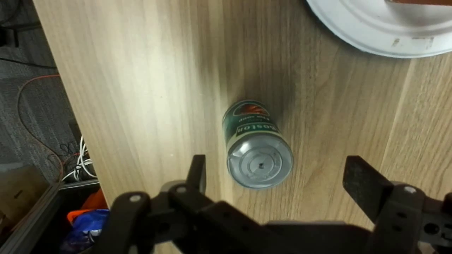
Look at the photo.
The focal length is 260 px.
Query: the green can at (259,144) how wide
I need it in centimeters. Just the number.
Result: 4.1
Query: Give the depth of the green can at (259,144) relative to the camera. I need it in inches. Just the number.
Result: 6.6
